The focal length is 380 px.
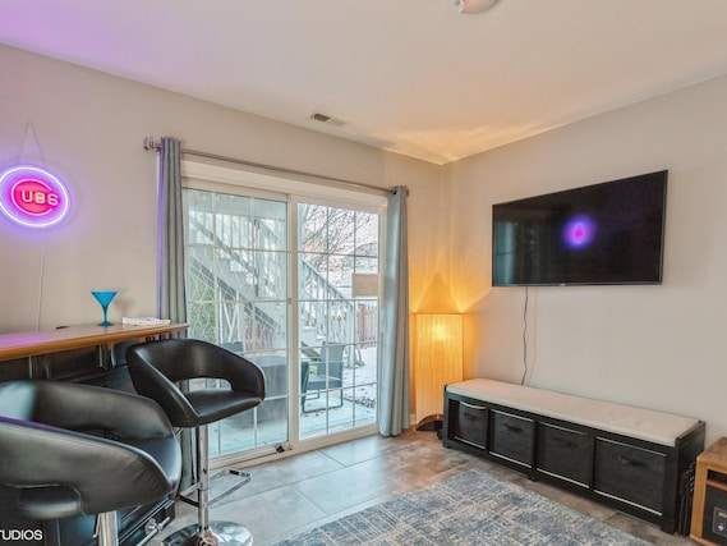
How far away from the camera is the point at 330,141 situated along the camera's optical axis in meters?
3.15

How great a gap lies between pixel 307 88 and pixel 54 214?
165 centimetres

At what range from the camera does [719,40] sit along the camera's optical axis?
202cm

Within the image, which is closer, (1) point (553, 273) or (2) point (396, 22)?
(2) point (396, 22)

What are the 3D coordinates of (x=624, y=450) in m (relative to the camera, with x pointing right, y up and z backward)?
(1.53, -1.05, -2.29)

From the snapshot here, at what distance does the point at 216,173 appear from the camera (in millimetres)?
2567

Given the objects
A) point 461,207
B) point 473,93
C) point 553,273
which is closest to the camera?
point 473,93

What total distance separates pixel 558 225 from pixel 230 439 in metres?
2.98

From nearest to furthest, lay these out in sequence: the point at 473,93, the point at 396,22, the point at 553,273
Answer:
the point at 396,22, the point at 473,93, the point at 553,273

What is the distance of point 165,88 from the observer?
2379mm

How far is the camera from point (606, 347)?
2808 millimetres

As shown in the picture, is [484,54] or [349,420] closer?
[484,54]

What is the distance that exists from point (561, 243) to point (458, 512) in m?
2.03

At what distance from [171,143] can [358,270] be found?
179cm

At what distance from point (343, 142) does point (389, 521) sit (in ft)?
9.09

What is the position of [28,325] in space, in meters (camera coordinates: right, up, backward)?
(-1.79, -0.28, -1.92)

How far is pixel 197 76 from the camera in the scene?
2.24m

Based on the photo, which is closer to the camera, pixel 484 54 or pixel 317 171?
pixel 484 54

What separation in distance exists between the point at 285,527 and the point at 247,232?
75.8 inches

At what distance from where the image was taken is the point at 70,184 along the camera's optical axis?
2.07 metres

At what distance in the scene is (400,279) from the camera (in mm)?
3408

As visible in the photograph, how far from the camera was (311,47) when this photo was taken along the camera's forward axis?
1.99 m

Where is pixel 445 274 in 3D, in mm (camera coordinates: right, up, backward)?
(831, -13, -3906)
